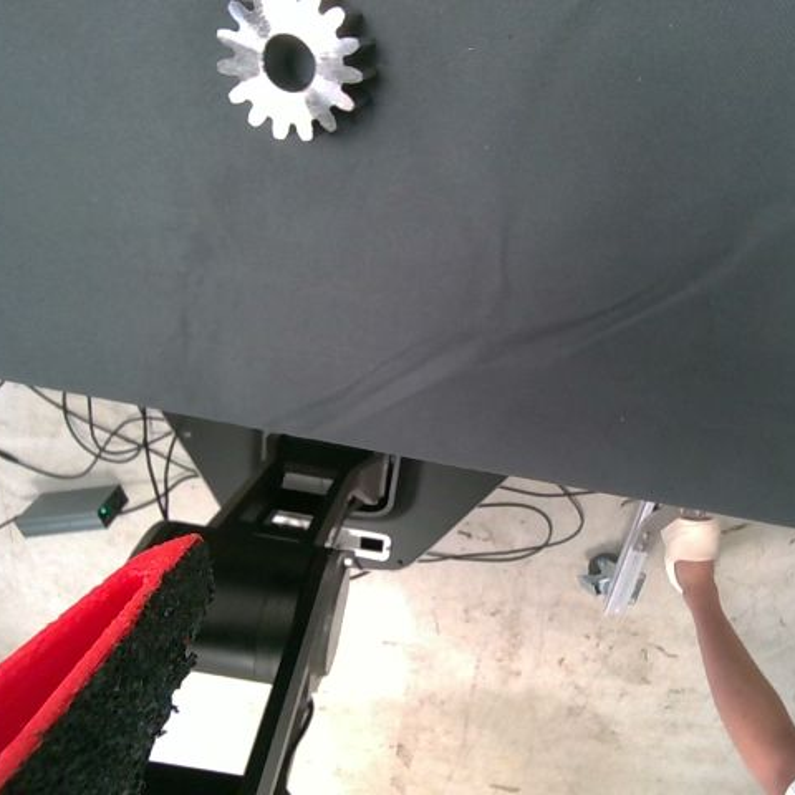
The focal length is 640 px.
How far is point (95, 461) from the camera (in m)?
1.528
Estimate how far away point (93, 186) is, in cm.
22.3
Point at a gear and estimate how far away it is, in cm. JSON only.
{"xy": [292, 70], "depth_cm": 18.4}
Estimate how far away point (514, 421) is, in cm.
26.5
